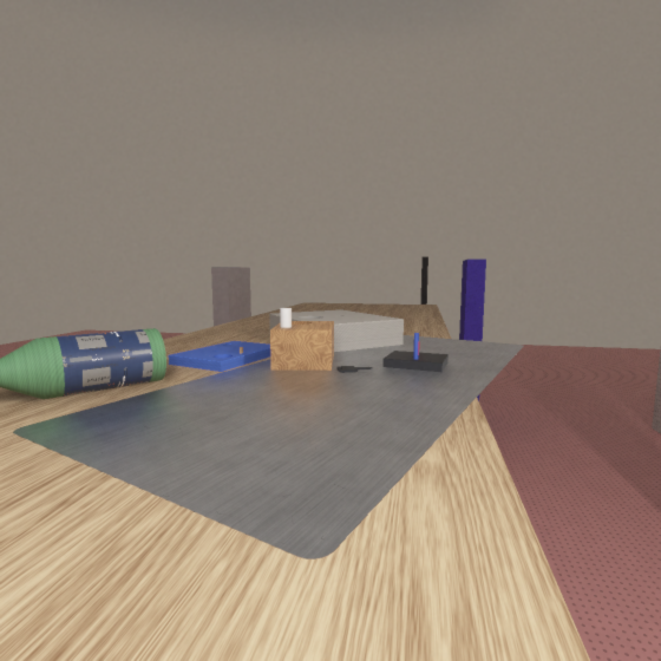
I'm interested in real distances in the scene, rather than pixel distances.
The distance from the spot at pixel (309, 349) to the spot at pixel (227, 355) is 13 cm.
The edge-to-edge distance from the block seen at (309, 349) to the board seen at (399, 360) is 7 cm.
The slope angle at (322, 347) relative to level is 90 degrees.
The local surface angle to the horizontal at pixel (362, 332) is 90 degrees.
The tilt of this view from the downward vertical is 82 degrees.
